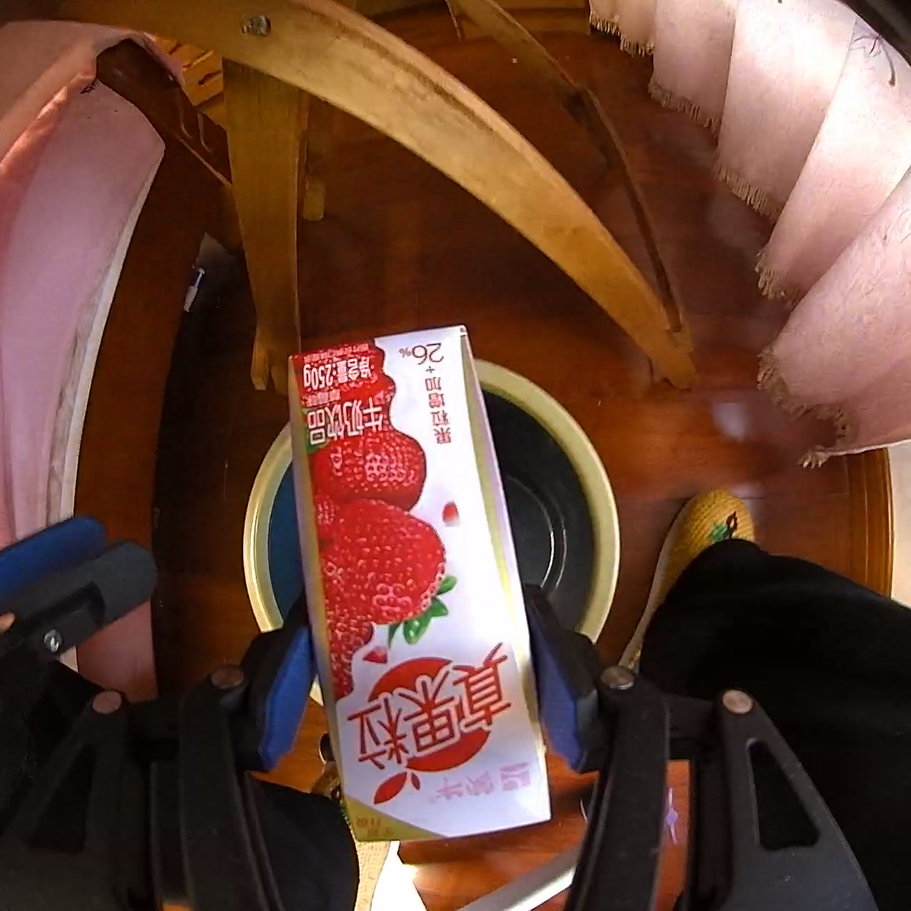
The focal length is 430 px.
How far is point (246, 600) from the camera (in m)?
0.564
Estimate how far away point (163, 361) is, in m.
0.452
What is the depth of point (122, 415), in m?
0.393
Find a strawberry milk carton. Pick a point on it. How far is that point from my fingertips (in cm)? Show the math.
Where the fingertips would meet: at (424, 601), depth ≈ 12.9 cm
Strawberry milk carton: at (413, 561), depth ≈ 9.7 cm
Forward = object depth - fingertip depth = 9.7 - 12.9 = -3.2 cm
Right of the fingertips ≈ -0.3 cm
Down from the fingertips ≈ -1.9 cm
Straight-line distance = √(forward² + right² + down²) = √((-3.2)² + (-0.3)² + (-1.9)²) = 3.7 cm
